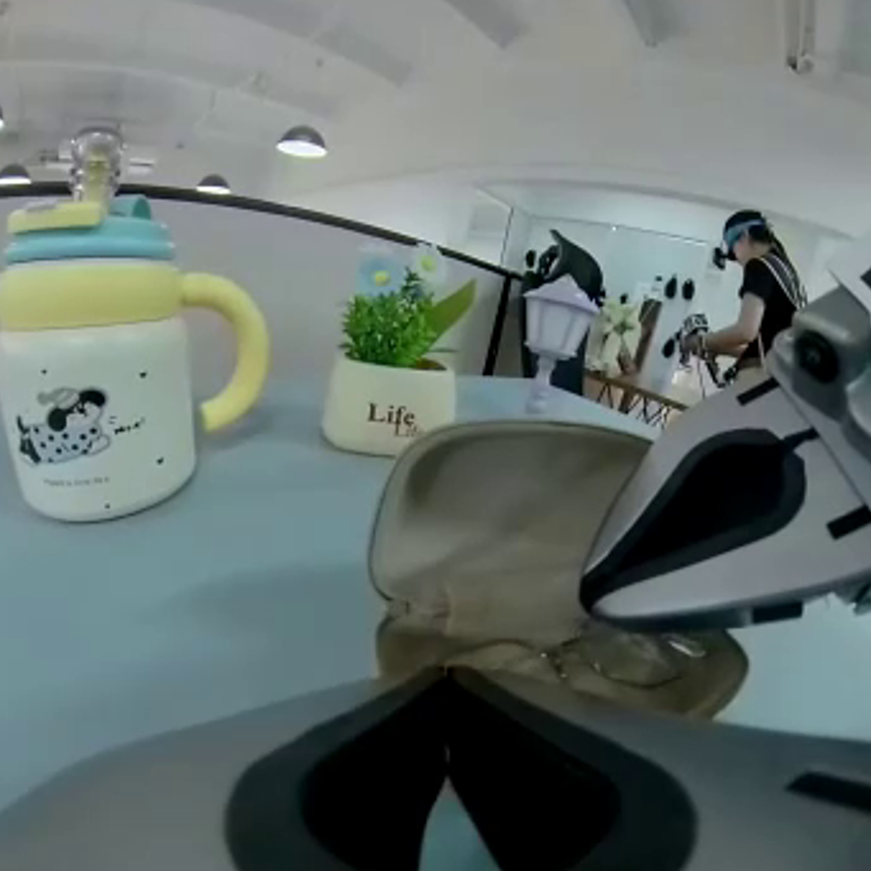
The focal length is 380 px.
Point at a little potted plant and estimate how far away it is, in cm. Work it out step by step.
Pixel: (389, 386)
Edge pixels: (382, 453), (415, 251)
Apparent size = √((415 - 382)² + (453 - 251)²) = 205 px
Actual size ≈ 16.3 cm
Distance from the camera = focal length · actual size / apparent size = 380 · 16.3 / 205 = 30.2 cm
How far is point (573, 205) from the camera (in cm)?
368.3
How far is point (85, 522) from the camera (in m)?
0.174
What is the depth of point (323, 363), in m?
0.700
